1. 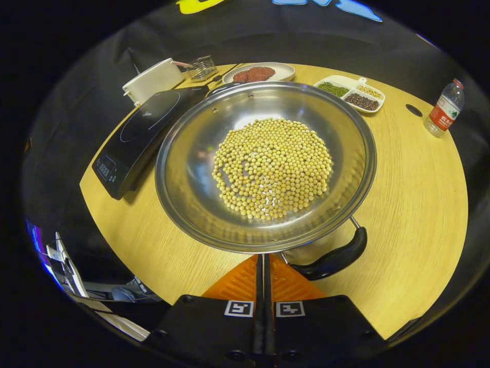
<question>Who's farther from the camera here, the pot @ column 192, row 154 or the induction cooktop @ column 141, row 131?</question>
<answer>The induction cooktop</answer>
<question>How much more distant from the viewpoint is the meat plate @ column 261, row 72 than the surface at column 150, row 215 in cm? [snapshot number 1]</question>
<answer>About 10.8 cm</answer>
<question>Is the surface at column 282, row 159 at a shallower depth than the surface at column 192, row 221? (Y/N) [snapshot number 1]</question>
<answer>N</answer>
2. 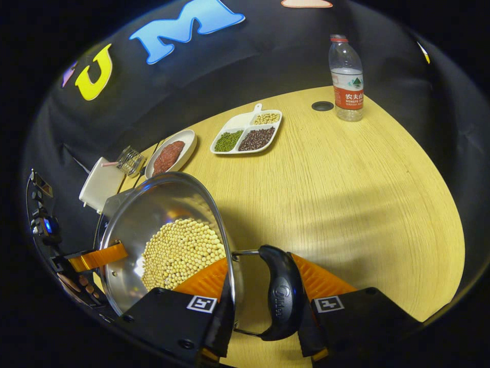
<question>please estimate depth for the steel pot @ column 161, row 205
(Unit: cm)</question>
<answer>About 22.5 cm</answer>
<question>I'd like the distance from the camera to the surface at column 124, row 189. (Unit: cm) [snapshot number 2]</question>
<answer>About 56.0 cm</answer>
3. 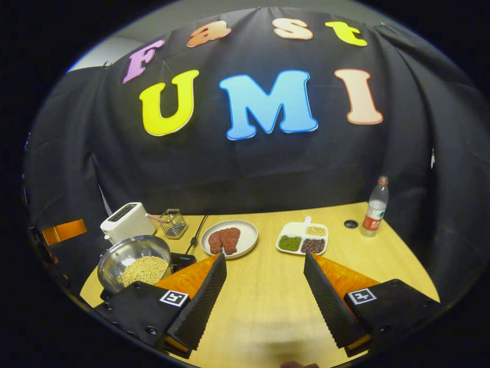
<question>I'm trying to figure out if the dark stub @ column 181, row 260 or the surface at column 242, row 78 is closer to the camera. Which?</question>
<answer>The dark stub @ column 181, row 260</answer>
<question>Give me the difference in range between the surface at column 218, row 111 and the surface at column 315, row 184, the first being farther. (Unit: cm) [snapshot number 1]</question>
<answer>About 5.4 cm</answer>
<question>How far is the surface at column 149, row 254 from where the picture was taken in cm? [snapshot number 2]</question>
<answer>About 21.9 cm</answer>
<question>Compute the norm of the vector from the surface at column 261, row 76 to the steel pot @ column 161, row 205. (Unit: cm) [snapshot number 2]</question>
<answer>About 49.2 cm</answer>
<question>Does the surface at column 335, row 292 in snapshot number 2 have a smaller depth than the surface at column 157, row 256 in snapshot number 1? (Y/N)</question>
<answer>Y</answer>
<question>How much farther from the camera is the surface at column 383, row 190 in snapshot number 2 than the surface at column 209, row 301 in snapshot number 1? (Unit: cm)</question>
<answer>10.3 cm</answer>
